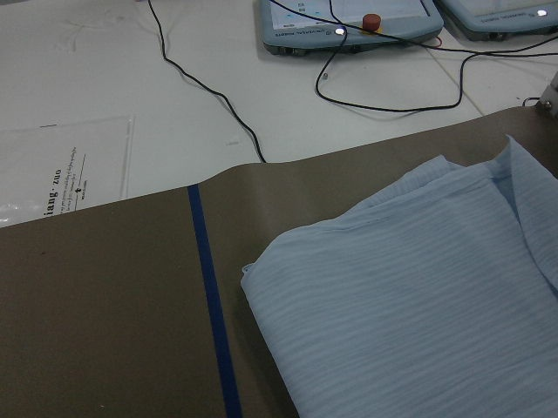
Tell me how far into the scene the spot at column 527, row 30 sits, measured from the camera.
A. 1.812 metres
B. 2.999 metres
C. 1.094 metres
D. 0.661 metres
D.
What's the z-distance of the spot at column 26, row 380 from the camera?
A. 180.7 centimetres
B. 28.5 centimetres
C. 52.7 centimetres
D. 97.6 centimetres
B.
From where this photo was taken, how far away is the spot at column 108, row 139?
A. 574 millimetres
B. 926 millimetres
A.
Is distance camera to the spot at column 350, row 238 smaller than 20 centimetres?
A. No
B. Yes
A.
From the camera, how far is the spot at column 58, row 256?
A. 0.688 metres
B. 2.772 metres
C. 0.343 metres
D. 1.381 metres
C.
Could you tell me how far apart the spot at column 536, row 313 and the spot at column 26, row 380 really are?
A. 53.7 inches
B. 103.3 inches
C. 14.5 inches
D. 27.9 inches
C.
